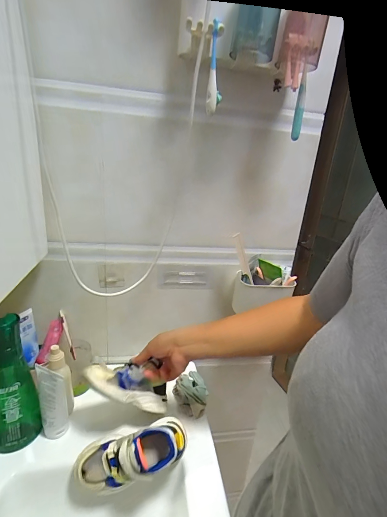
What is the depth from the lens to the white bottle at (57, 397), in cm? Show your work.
Edges: (51, 346), (61, 436)
Physical span across the view ≈ 17.2 cm
Span in pixels = √((61 - 51)² + (436 - 346)²) = 91 px
Focal length ≈ 280 px
Depth = focal length · physical span / span in pixels = 280 · 17.2 / 91 = 52.9 cm
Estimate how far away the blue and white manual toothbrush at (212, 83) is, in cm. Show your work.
Edges: (214, 20), (213, 113)
Physical span across the view ≈ 15.4 cm
Span in pixels = √((214 - 213)² + (113 - 20)²) = 93 px
Depth = focal length · physical span / span in pixels = 280 · 15.4 / 93 = 46.4 cm
